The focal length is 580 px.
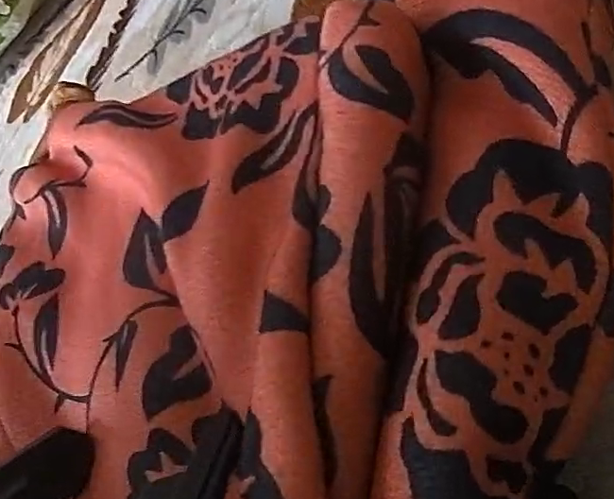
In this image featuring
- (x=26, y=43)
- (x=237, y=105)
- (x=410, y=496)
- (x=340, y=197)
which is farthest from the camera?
(x=26, y=43)

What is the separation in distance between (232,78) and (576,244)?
0.342 feet

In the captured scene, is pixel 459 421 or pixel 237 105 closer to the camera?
pixel 459 421

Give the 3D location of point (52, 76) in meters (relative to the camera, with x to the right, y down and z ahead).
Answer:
(-0.215, -0.146, 0.442)

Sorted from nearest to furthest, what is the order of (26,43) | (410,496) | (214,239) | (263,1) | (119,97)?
1. (410,496)
2. (214,239)
3. (263,1)
4. (119,97)
5. (26,43)

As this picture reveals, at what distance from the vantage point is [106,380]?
15.1 centimetres

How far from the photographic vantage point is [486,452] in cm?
8.2

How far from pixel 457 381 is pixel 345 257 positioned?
0.029 m

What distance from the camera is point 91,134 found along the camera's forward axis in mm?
193

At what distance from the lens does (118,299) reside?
162 mm

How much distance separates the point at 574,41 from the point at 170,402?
123 millimetres

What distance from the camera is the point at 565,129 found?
0.323 feet

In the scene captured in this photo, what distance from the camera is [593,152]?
0.095m

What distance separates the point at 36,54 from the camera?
0.505 meters

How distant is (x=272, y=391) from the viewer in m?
0.095

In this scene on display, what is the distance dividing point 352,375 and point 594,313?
0.042m

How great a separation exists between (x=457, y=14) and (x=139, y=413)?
12.3cm

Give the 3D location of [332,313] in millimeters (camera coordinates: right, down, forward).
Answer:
(4, 11, 98)

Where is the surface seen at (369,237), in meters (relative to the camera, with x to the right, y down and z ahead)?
(0.011, -0.002, 0.102)

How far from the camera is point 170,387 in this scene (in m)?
0.137

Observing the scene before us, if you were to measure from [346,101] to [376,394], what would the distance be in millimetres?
57

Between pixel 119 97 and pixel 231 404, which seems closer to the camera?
pixel 231 404

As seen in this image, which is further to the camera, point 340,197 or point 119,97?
point 119,97
